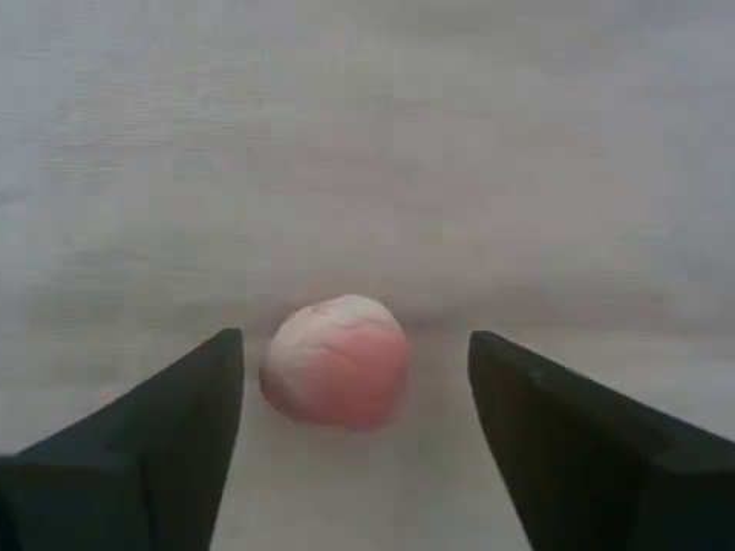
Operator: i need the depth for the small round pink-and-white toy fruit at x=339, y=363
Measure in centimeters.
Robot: The small round pink-and-white toy fruit at x=339, y=363 sits about 9.9 cm away.
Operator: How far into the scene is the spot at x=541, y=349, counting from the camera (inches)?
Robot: 5.1 in from the camera.
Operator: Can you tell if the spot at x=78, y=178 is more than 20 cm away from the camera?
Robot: No.
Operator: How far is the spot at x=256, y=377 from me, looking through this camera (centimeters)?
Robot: Somewhere near 11.9 cm.
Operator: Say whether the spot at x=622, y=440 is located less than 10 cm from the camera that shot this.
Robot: Yes.
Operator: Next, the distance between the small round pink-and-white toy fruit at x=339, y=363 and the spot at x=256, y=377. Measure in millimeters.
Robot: Roughly 30 mm in a straight line.
